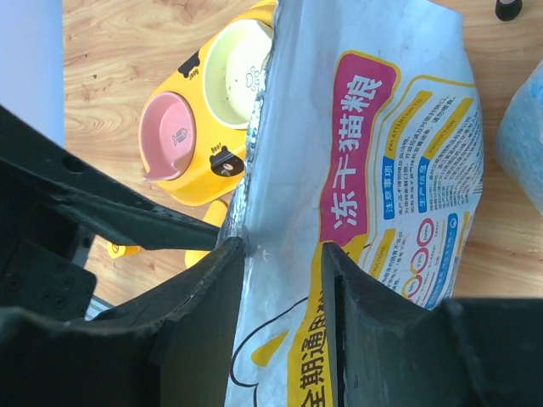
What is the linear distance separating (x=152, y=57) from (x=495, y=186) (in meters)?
0.57

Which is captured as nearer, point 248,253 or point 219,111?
point 248,253

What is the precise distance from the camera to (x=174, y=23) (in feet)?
1.94

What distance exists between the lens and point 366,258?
198 millimetres

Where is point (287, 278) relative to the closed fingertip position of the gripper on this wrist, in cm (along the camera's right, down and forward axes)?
(0.3, 1.7, 1.5)

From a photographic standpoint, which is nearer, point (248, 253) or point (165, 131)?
point (248, 253)

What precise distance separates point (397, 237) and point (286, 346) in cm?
8.8

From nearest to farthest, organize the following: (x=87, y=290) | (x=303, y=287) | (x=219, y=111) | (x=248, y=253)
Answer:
(x=248, y=253), (x=303, y=287), (x=87, y=290), (x=219, y=111)

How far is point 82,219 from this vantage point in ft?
0.60

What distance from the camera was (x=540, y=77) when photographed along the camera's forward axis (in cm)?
13.7

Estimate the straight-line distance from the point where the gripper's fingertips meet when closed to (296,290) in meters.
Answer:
0.03

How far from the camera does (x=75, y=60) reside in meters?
0.80

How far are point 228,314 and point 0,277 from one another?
104 millimetres

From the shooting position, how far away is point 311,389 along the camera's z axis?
19.2 cm

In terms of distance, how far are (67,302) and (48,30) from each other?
0.87 meters

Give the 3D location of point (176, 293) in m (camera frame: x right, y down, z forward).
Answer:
(-0.024, 0.023, 0.093)

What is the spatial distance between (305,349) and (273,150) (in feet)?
0.35

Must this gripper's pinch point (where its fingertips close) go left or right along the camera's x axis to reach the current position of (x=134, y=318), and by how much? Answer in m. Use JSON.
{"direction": "left", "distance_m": 0.032}

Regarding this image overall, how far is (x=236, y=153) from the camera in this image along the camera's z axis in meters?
0.47

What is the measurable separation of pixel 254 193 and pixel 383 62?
0.277 ft

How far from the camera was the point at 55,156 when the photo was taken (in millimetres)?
158

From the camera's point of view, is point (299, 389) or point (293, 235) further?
point (299, 389)

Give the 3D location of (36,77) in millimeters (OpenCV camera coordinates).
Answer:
(-510, -275, 822)

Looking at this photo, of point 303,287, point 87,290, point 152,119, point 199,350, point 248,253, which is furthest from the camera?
point 152,119

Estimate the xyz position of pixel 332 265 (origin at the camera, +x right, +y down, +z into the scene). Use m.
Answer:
(0.019, 0.019, 0.111)

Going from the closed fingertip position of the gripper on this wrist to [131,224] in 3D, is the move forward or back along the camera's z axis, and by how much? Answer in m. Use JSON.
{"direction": "forward", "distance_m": 0.029}

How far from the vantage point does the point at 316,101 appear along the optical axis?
143 millimetres
